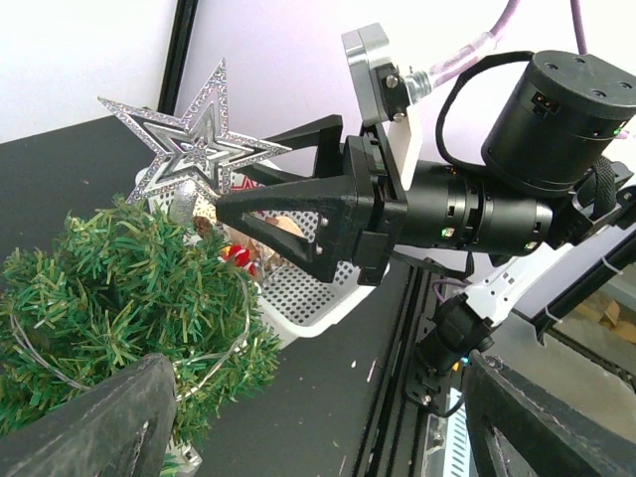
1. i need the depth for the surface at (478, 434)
8.6 cm
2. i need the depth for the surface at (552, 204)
24.2 cm
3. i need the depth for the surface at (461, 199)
23.3 cm
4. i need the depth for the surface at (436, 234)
23.9 cm
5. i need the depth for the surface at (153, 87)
89.6 cm
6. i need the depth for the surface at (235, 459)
42.6 cm
